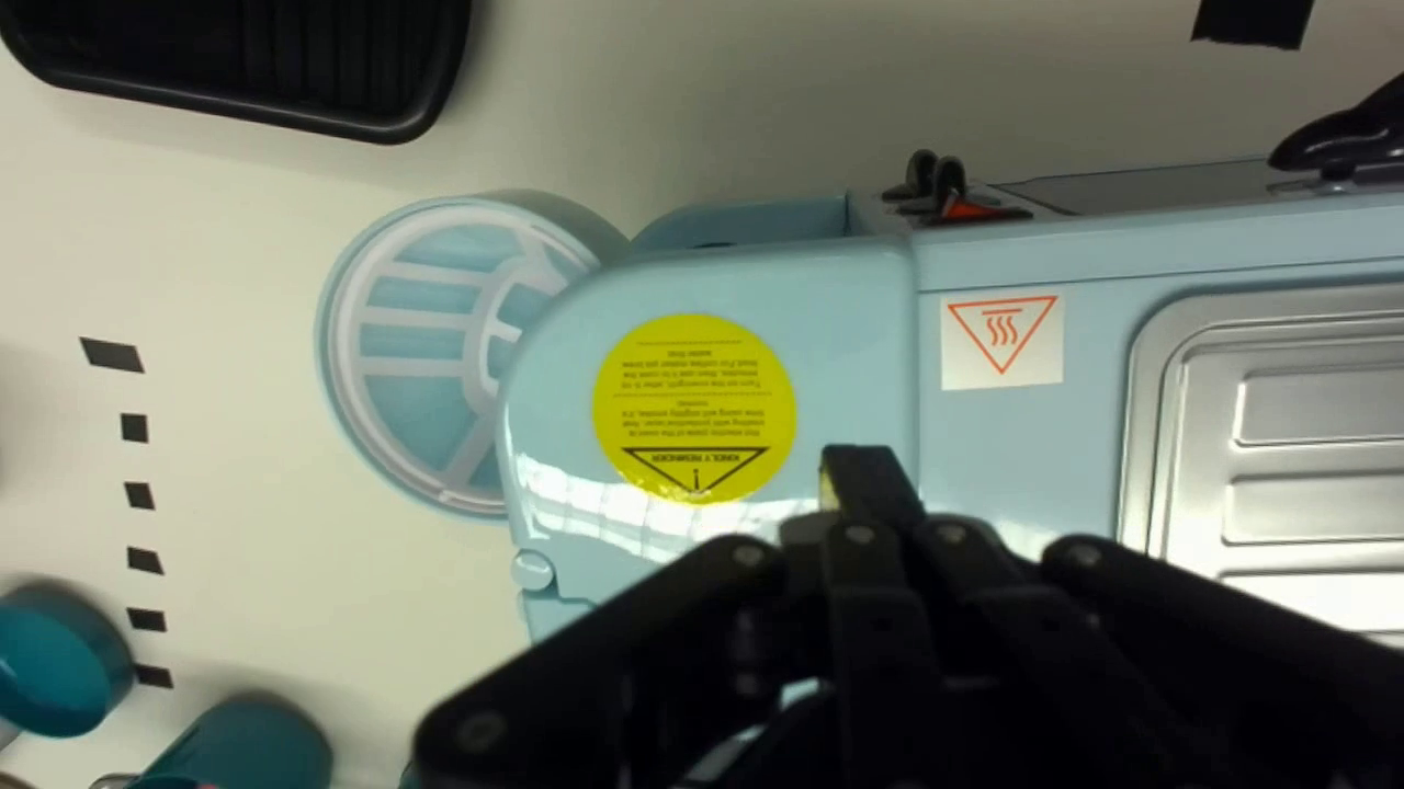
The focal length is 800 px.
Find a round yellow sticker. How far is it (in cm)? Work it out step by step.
Location: (694, 396)
Endpoints: (593, 409), (794, 409)
Size in pixels = 794 - 593 = 201 px
Actual size: about 6.4 cm
Depth = focal length * actual size / size in pixels = 800 * 6.4 / 201 = 25.5 cm
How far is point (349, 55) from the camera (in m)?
0.432
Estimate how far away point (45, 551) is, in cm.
56.4
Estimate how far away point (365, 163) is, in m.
0.452
